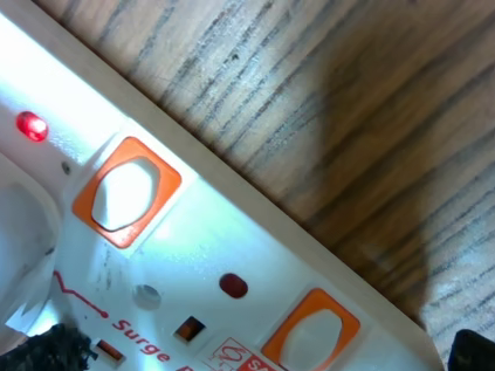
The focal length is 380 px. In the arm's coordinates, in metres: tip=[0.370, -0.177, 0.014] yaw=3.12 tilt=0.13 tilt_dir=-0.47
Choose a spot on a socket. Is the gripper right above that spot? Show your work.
Socket: at (245, 292)
Going straight down, the gripper lands at: (265, 348)
Error right in the picture ≈ -0.004 m
Error up in the picture ≈ 0.017 m
Picture right, in the arm's axes = (cos(yaw), sin(yaw)) = (cos(3.12), sin(3.12)) = (-1.000, 0.022)
Picture up, in the arm's axes = (-sin(yaw), cos(yaw)) = (-0.022, -1.000)
Move = error right × picture right + error up × picture up = -0.004 × (-1.000, 0.022) + 0.017 × (-0.022, -1.000) = (0.004, -0.017) m
Target = tip + move = (0.370, -0.177) + (0.004, -0.017) = (0.374, -0.194) m
Distance to move = √(0.004² + (-0.017)²) = 0.017 m
Lined up (within 0.02 m)? 0.017 < 0.02, so yes
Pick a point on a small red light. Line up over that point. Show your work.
Small red light: at (33, 124)
Going straight down, the gripper lands at: (265, 348)
Error right in the picture ≈ -0.048 m
Error up in the picture ≈ 0.054 m
Picture right, in the arm's axes = (cos(yaw), sin(yaw)) = (cos(3.12), sin(3.12)) = (-1.000, 0.022)
Picture up, in the arm's axes = (-sin(yaw), cos(yaw)) = (-0.022, -1.000)
Move = error right × picture right + error up × picture up = -0.048 × (-1.000, 0.022) + 0.054 × (-0.022, -1.000) = (0.047, -0.055) m
Target = tip + move = (0.370, -0.177) + (0.047, -0.055) = (0.417, -0.232) m
Distance to move = √(0.047² + (-0.055)²) = 0.072 m
Lined up to begin with (within 0.02 m)? 0.072 ≥ 0.02, so no
